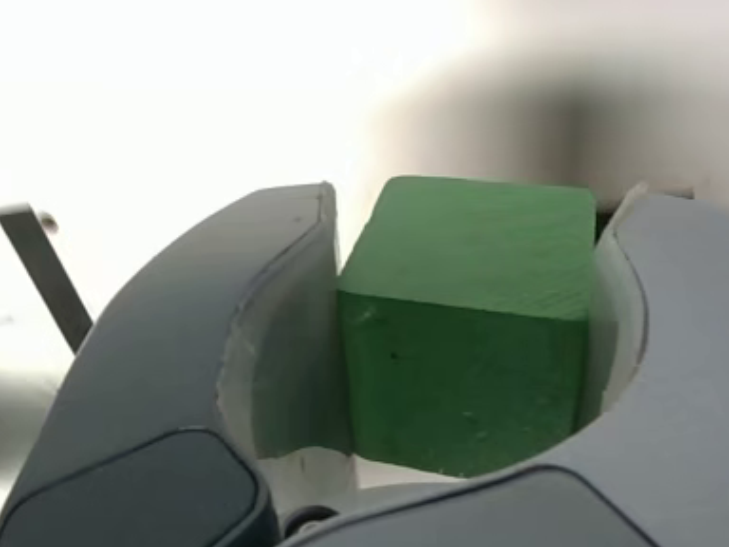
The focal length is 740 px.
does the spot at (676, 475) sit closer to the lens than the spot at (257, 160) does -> yes
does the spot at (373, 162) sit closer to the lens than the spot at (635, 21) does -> no
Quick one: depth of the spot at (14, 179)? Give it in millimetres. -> 312 mm
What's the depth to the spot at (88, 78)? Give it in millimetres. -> 282 mm
